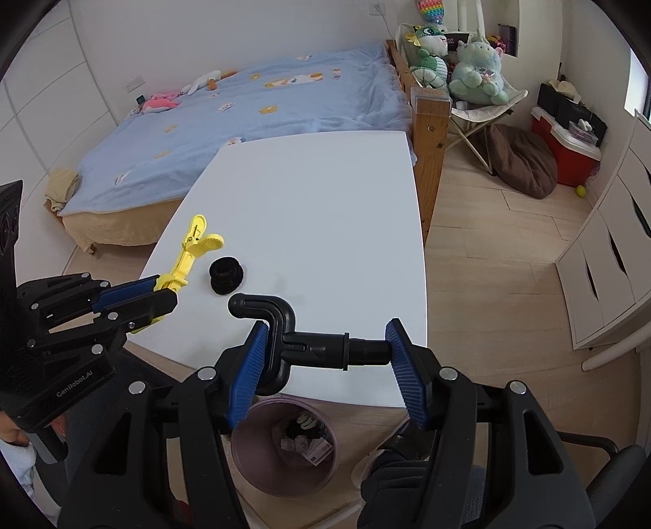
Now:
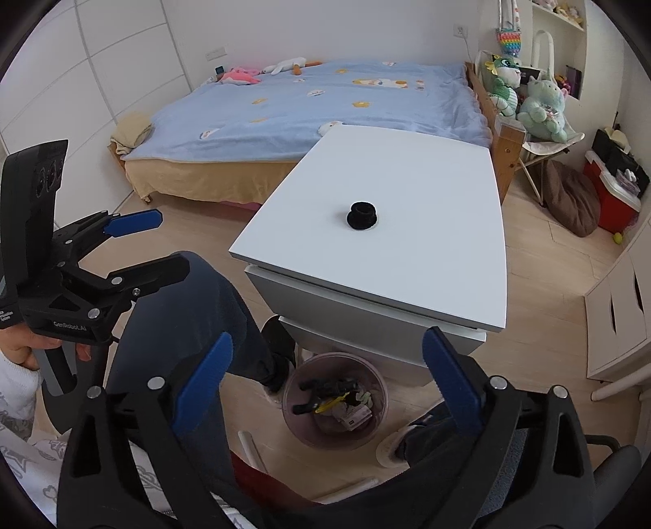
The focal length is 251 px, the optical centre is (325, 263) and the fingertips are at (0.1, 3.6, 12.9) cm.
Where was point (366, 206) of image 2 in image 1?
[227, 262]
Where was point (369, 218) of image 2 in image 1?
[230, 278]
